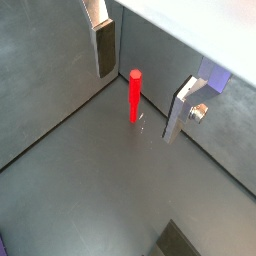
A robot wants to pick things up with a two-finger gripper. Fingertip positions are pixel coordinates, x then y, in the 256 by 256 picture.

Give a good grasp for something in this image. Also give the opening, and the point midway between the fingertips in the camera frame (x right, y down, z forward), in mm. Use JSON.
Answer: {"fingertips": [[123, 89], [145, 91]], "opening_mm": 44, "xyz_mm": [20, -58, 317]}

